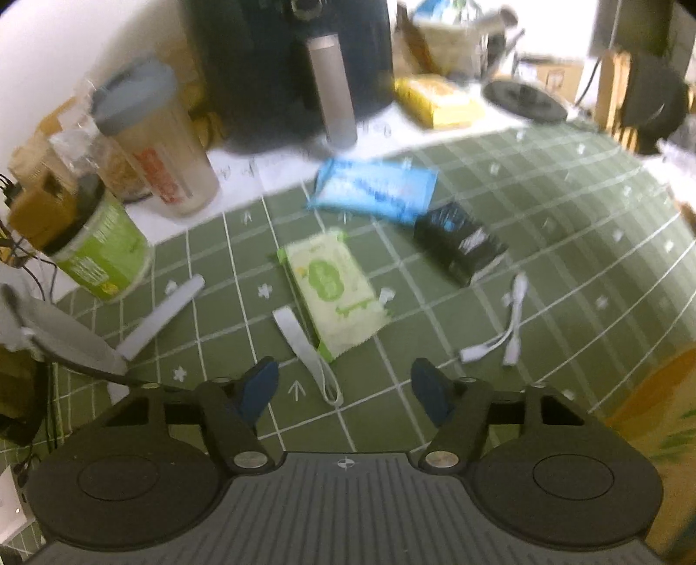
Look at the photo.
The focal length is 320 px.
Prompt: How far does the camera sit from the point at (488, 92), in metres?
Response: Roughly 0.421 metres from the viewpoint.

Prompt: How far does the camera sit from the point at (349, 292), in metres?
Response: Roughly 0.250 metres from the viewpoint.

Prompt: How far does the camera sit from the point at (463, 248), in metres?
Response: Roughly 0.253 metres from the viewpoint.

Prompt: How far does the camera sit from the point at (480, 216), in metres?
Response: Roughly 0.303 metres from the viewpoint.

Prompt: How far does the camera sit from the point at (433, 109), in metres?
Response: Roughly 0.356 metres from the viewpoint.

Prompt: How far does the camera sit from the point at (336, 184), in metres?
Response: Roughly 0.321 metres from the viewpoint.

